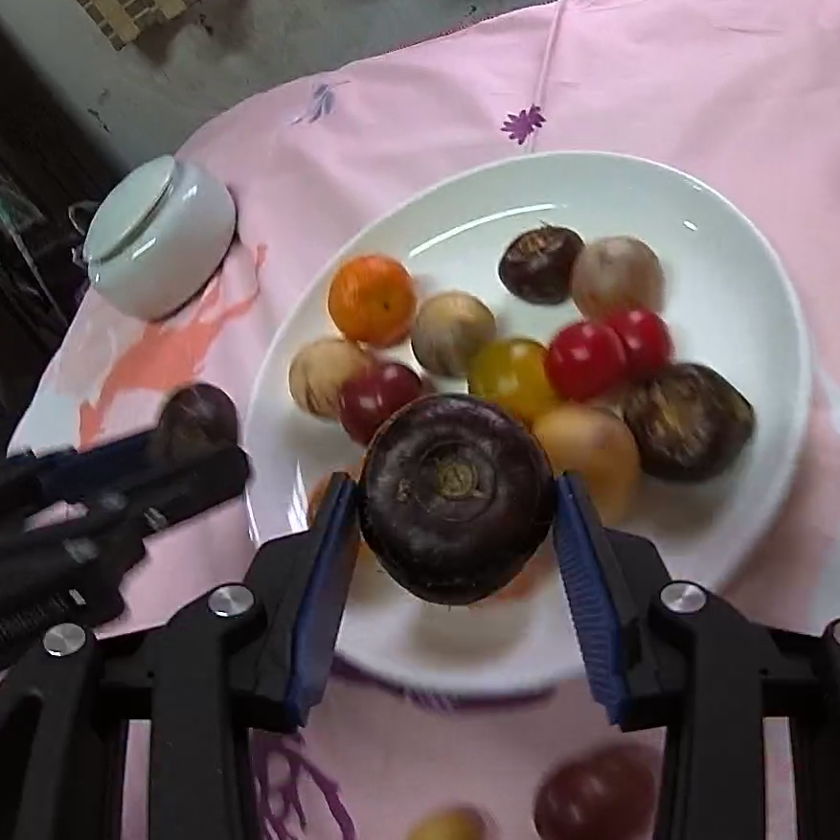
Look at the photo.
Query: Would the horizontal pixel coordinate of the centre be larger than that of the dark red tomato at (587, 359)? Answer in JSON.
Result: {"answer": "no"}
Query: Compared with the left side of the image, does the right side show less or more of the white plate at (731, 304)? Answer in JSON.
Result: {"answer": "more"}
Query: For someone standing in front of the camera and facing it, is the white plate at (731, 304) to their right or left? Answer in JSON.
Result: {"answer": "left"}
